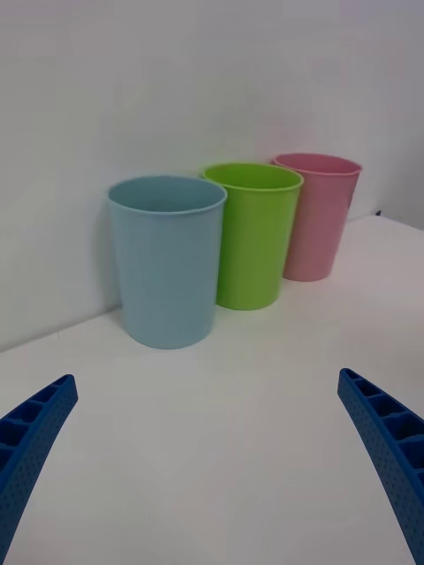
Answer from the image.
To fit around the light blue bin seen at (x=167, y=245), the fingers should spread 14.5 centimetres.
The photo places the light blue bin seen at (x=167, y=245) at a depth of 43.6 centimetres.
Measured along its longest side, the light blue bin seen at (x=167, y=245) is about 26.3 centimetres.
